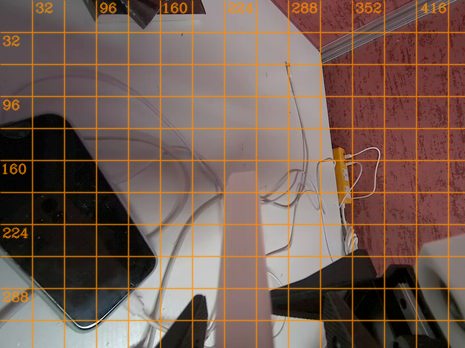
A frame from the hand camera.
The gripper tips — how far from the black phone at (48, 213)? approx 17.2cm
